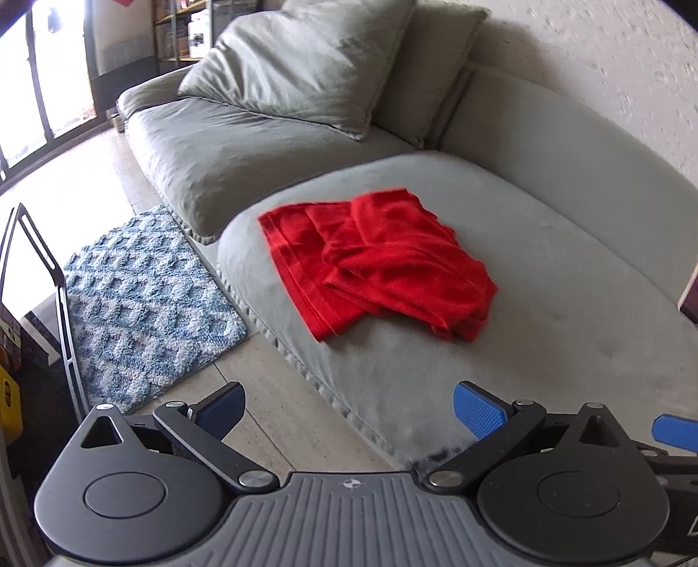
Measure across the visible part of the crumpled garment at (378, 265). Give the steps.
Real span ≈ 24.3 cm
Edge pixels: (274, 265), (484, 265)
Span in pixels = 484 - 274 = 210 px
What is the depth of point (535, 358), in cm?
31.9
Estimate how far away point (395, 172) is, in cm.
58.8
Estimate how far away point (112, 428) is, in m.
0.072
